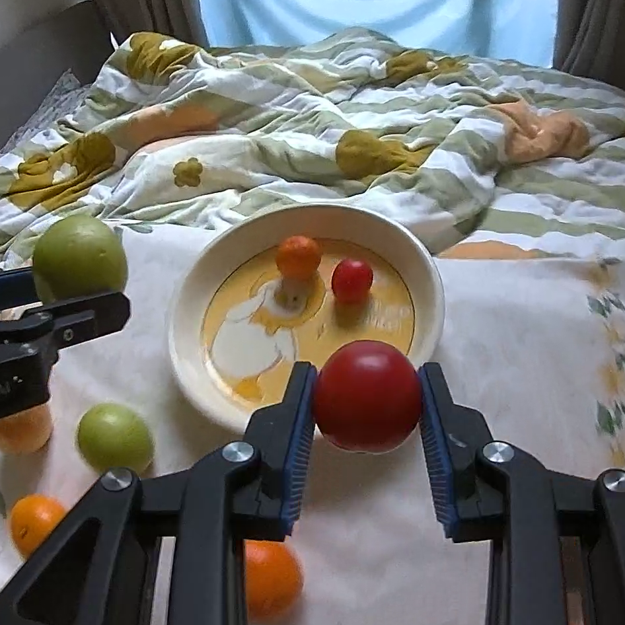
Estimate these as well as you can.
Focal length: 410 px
What's the actual width across the red fruit at pixel (368, 395), in cm? Answer in JSON. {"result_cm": 2.8}
Which is farther from the spot the photo was taken from, the bowl at pixel (429, 278) or the red fruit at pixel (368, 395)? Answer in JSON. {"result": "bowl"}
Please tell me the depth of the rumpled bed at pixel (363, 139) as seen from the camera. Measure in cm. Answer in JSON. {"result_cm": 70.1}
